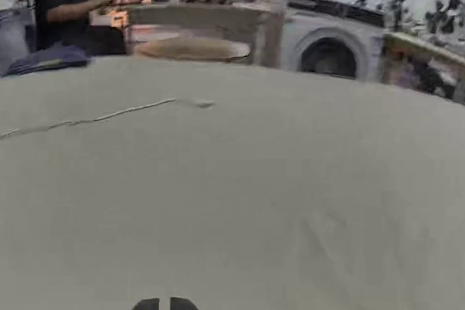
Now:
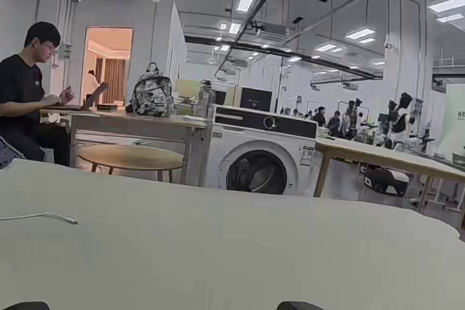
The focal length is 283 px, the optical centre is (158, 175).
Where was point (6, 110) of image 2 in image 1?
[58, 14]
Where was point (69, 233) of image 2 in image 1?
[209, 116]
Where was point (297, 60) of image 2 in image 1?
out of view
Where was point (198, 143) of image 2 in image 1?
[268, 30]
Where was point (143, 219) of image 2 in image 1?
[268, 99]
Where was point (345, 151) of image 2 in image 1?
[411, 45]
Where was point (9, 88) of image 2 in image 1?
out of view
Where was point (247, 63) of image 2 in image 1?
out of view
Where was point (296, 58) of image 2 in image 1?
out of view
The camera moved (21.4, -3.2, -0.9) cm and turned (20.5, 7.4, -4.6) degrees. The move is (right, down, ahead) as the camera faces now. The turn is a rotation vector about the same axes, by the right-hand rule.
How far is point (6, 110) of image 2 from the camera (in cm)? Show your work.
Match in image 1: (58, 14)
Lens distortion: too large to triangulate
Depth by eye ≈ 147.3 cm
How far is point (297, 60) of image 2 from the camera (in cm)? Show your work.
Match in image 1: out of view, so can't triangulate
Depth by eye ≈ 713.6 cm
